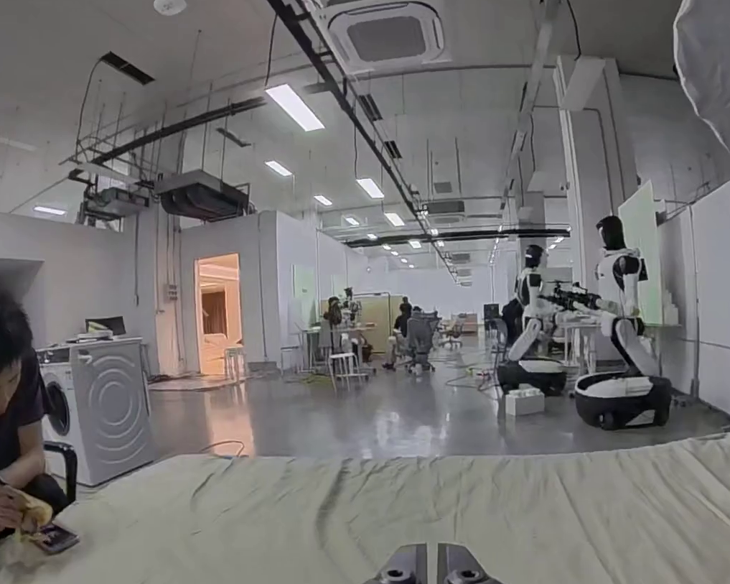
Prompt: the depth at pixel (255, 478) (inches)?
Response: 35.9 inches

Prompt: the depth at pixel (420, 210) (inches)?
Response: 303.3 inches

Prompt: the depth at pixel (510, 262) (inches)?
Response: 266.8 inches

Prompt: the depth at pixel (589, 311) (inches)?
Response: 101.6 inches

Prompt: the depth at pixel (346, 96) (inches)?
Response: 201.6 inches

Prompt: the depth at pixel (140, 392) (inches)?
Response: 95.2 inches

